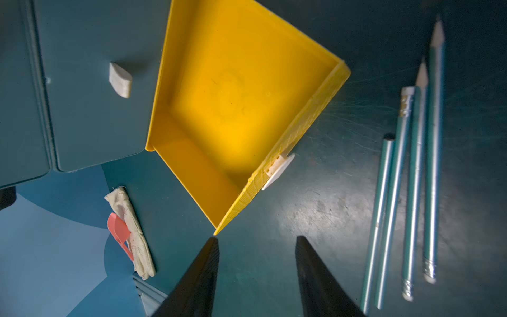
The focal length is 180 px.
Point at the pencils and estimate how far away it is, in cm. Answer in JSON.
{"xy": [416, 176], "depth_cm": 13.5}
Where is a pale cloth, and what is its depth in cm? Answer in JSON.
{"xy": [134, 234], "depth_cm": 48.4}
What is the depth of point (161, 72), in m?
0.166
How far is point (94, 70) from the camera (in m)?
0.128
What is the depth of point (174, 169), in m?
0.214
